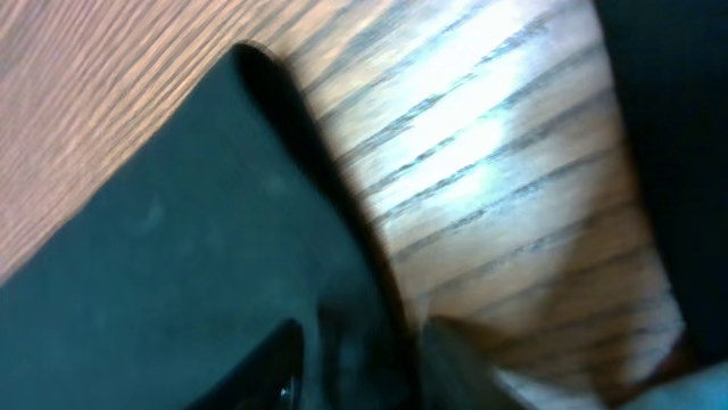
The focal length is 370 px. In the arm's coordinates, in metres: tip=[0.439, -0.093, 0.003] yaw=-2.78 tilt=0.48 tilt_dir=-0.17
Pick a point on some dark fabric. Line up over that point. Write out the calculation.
Dark fabric: pixel (666, 35)
Spot straight below the gripper: (372, 323)
Error right in the picture ≈ 0.057 m
Error up in the picture ≈ 0.069 m
Picture right, in the arm's axes = (cos(yaw), sin(yaw)) = (cos(-2.78), sin(-2.78)) = (-0.935, -0.354)
Picture up, in the arm's axes = (-sin(yaw), cos(yaw)) = (0.354, -0.935)
Move = error right × picture right + error up × picture up = 0.057 × (-0.935, -0.354) + 0.069 × (0.354, -0.935) = (-0.029, -0.085) m
New position = tip + move = (0.439, -0.093) + (-0.029, -0.085) = (0.410, -0.178) m
Distance to move = √((-0.029)² + (-0.085)²) = 0.090 m
Lined up before moving (within 0.02 m)? 0.090 ≥ 0.02, so no
